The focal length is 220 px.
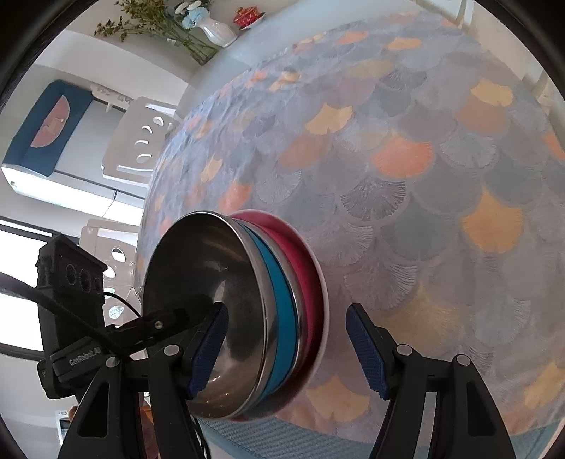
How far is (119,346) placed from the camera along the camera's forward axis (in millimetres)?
82

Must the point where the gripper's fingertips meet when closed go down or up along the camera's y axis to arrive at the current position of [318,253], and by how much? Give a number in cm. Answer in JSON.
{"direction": "up", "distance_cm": 3.4}

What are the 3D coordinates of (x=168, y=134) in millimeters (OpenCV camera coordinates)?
(-344, -347, 516)

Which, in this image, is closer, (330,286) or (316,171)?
(330,286)

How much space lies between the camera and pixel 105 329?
0.260 feet

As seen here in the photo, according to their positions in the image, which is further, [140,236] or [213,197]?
[140,236]

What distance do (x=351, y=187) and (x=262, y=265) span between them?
0.381ft

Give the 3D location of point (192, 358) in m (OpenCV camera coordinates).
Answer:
(-0.034, 0.040, 0.069)

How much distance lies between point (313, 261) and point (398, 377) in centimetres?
6.9

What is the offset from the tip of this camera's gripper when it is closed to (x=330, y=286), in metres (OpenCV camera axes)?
(0.035, -0.008, 0.036)

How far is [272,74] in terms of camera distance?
10.96 inches

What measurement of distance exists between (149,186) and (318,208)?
1.685 ft

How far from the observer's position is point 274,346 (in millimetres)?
86

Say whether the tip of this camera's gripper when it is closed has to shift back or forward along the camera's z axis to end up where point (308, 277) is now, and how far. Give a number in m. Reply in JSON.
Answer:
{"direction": "back", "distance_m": 0.023}

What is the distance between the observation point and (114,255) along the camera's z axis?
0.507m

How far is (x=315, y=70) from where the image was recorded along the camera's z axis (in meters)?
0.222

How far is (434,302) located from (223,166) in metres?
0.292

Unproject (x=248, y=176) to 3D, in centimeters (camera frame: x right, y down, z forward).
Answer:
(-4.2, -8.7, 24.4)

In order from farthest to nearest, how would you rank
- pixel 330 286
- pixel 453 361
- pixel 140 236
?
pixel 140 236, pixel 330 286, pixel 453 361

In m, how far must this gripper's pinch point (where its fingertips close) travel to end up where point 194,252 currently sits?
0.072

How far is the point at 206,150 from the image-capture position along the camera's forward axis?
0.326 meters

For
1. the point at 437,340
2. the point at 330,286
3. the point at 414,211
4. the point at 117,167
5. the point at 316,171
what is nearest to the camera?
the point at 437,340

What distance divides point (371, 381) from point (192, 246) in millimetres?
130

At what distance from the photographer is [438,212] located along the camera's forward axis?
0.125 m

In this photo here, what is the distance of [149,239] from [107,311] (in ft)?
1.025

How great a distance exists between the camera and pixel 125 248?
1.743ft

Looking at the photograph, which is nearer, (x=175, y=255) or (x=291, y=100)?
(x=175, y=255)
